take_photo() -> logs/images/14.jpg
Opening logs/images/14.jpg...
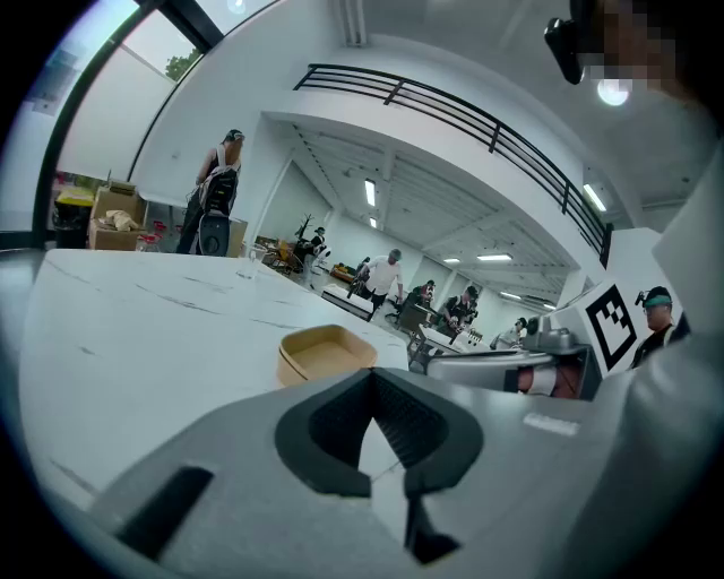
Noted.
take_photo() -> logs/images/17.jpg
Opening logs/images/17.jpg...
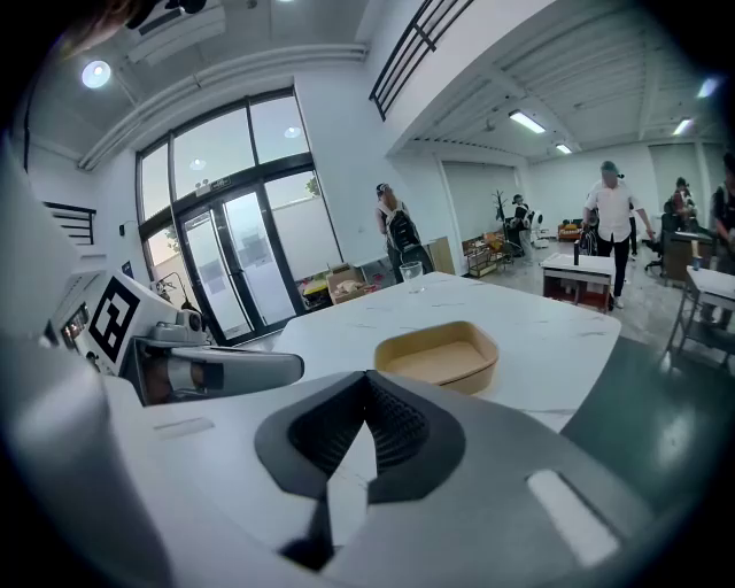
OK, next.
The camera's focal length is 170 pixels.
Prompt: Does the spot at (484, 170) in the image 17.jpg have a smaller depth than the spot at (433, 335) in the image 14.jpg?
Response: no

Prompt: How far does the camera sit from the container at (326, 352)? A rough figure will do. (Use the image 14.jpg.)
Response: ~0.3 m

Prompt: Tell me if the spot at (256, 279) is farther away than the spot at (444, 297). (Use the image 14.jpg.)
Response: no

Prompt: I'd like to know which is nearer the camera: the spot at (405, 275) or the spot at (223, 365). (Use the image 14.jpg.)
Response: the spot at (223, 365)

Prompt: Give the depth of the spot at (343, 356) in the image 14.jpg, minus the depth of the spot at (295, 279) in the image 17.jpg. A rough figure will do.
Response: -2.5 m

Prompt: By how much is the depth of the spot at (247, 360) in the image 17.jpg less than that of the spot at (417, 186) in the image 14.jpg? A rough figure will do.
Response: 2.7 m

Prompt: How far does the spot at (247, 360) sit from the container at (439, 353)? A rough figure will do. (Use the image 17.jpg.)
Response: ~0.3 m

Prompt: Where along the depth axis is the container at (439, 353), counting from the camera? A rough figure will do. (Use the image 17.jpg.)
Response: ~0.3 m

